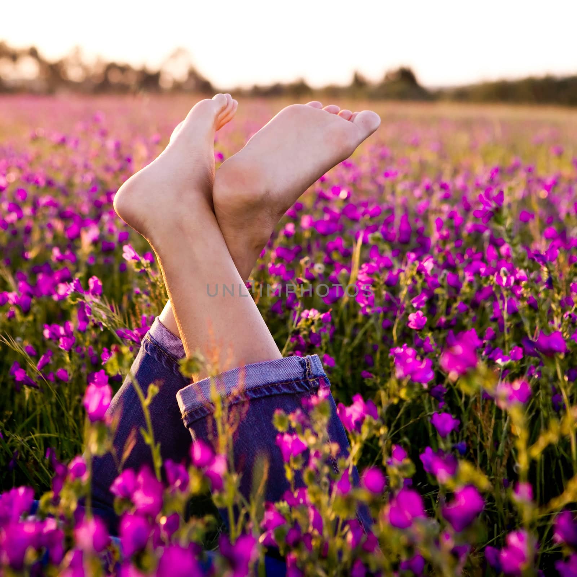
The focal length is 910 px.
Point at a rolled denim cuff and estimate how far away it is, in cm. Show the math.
Pixel: (252, 383)
Endpoints: (179, 402), (322, 366)
Size in pixels = sqrt((322 - 179)**2 + (402 - 366)**2) = 147 px
Physical size ~ 17.0 cm
Distance from the camera = focal length * physical size / size in pixels = 910 * 17.0 / 147 = 105.2 cm
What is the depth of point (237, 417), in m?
1.03
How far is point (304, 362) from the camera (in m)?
1.08
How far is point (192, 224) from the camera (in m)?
1.18
